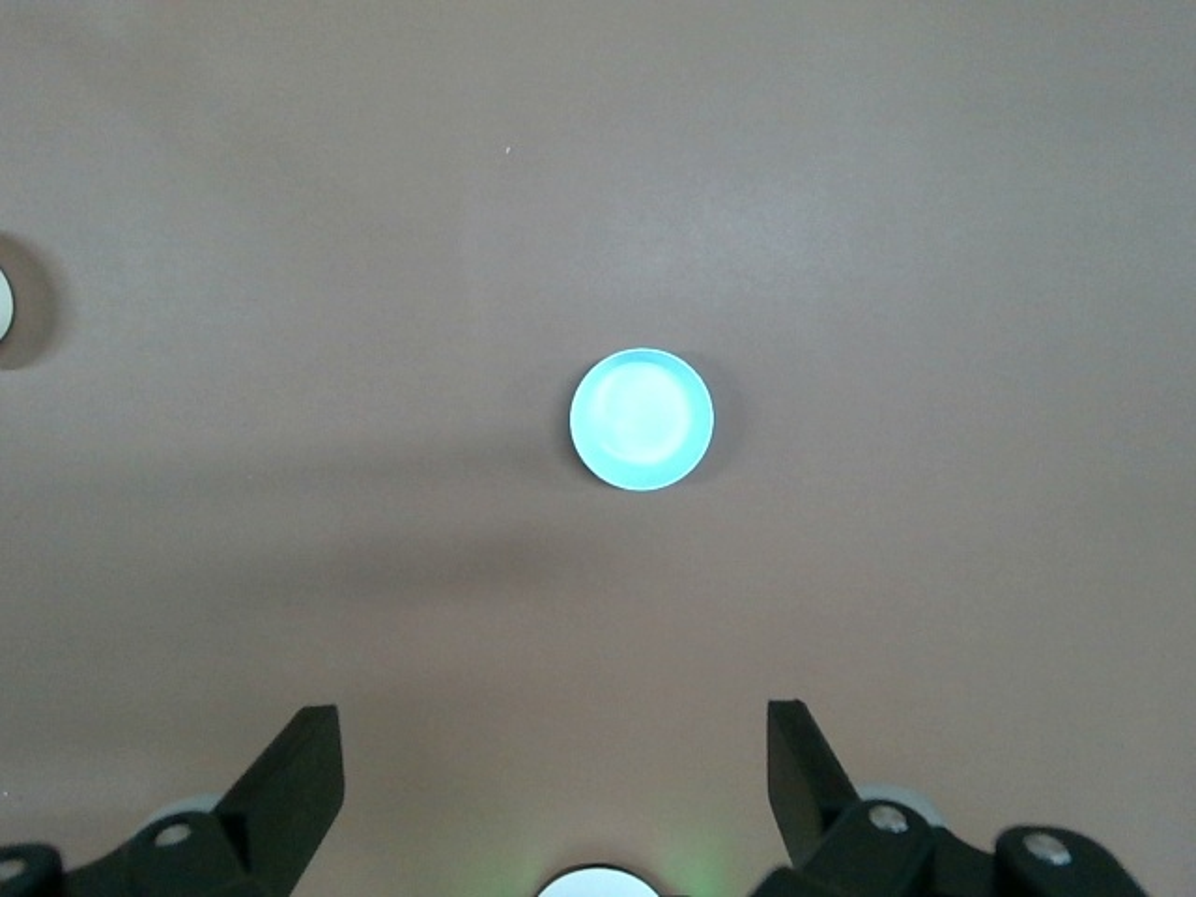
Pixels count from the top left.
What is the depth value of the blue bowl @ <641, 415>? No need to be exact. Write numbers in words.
Sixty-three centimetres.
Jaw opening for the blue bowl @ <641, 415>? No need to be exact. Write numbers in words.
Twelve centimetres.
